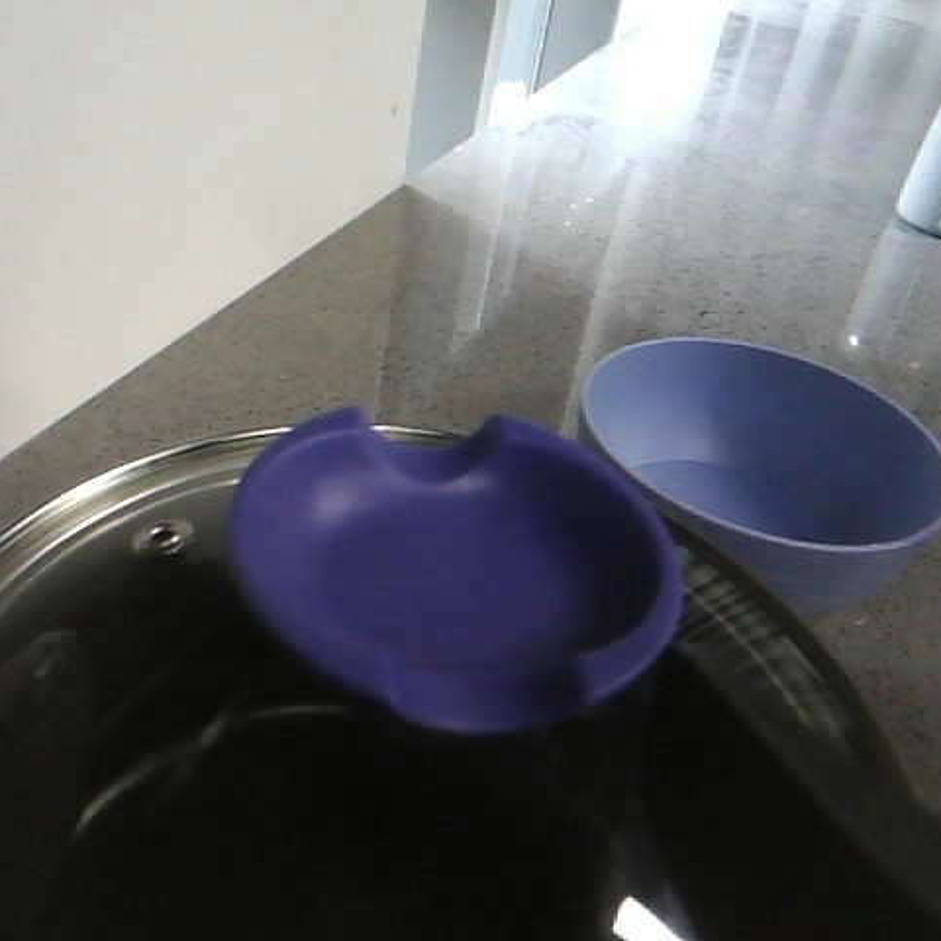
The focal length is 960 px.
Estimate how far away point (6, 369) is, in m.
0.422
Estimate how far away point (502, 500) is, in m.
0.140
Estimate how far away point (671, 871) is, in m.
0.100
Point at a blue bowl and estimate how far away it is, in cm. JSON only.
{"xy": [820, 485], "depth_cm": 44.4}
